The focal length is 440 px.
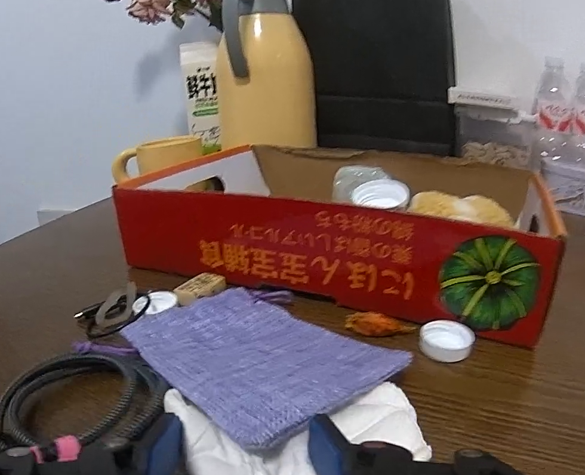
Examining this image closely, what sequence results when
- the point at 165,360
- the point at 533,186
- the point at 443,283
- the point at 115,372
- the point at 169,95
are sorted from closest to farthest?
1. the point at 165,360
2. the point at 115,372
3. the point at 443,283
4. the point at 533,186
5. the point at 169,95

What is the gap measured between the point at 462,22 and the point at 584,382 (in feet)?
2.101

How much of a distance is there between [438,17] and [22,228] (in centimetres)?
144.3

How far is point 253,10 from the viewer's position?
0.557 meters

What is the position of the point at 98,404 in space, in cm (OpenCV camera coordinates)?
(-9.8, 8.2, 19.8)

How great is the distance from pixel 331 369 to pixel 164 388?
7.3 cm

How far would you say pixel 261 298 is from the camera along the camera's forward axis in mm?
288

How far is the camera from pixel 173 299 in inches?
11.10

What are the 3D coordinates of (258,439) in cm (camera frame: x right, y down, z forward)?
(-1.0, 6.3, 12.8)

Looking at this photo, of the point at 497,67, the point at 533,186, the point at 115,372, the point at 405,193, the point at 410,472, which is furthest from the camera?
the point at 497,67

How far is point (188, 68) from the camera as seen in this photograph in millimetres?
694

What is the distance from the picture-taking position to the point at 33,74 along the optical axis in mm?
1112

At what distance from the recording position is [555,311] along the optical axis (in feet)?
0.919

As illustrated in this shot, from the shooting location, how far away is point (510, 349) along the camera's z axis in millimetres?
237

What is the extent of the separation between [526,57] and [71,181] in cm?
117.2

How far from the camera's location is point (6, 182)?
4.382ft

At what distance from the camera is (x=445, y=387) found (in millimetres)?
208

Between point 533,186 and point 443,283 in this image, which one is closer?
point 443,283

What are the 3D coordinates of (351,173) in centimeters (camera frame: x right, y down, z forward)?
(5.9, -6.4, 44.0)

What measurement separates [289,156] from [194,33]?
54.0 cm

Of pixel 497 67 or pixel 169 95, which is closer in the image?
pixel 497 67

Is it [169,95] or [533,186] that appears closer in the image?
[533,186]

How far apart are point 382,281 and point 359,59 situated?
0.492 meters
